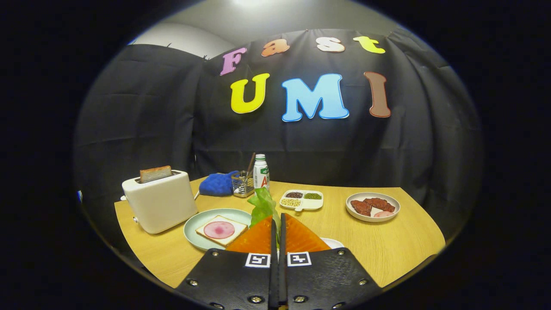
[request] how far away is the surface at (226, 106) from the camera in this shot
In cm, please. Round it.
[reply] roughly 85 cm
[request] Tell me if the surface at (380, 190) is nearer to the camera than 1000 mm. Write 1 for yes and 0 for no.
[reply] 1
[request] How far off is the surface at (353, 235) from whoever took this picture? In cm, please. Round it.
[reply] roughly 27 cm
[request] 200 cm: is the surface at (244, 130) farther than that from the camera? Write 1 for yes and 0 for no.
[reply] 0
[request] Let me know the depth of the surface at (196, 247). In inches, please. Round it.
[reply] roughly 9 in
